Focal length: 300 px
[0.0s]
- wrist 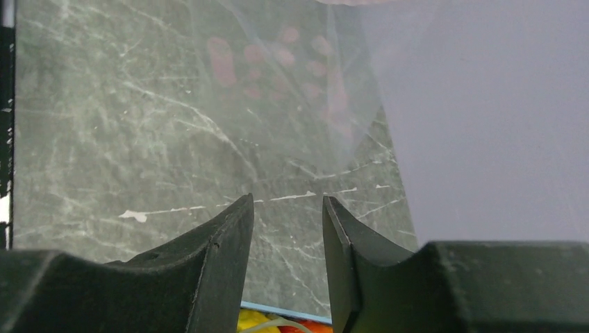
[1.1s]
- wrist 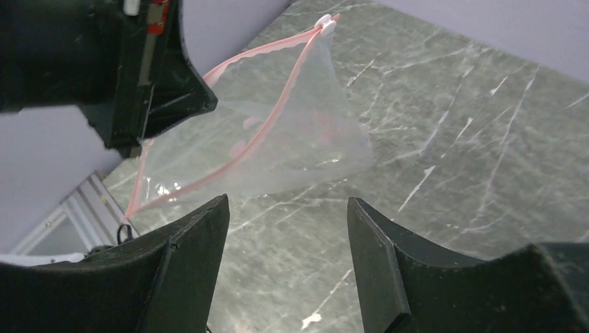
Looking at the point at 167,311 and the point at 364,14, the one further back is the point at 364,14.
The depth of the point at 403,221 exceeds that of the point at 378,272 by 37.8 centimeters.
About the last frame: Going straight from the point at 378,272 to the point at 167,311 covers 6.1 centimeters.
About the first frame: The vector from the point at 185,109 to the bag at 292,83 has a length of 23.5 centimeters.
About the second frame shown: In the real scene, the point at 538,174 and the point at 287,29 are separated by 57.5 centimeters, point to point.
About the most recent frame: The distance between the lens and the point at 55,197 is 62.1 centimeters.
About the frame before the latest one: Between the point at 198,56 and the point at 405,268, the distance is 55.8 centimeters.
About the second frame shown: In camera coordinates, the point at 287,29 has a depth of 70.9 centimeters.
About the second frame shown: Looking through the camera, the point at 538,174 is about 45.4 centimeters away.
